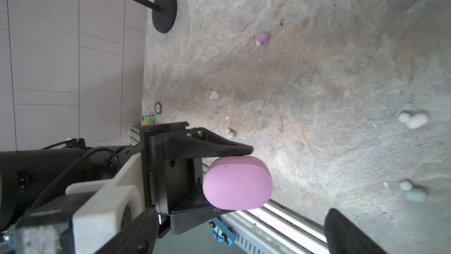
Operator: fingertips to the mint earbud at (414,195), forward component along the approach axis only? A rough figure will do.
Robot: 0.10 m
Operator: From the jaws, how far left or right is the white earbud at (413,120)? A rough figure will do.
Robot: Right 0.22 m
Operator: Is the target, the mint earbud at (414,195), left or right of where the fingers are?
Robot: Right
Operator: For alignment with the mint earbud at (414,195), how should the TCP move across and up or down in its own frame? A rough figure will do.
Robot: Right 0.22 m, then down 0.09 m
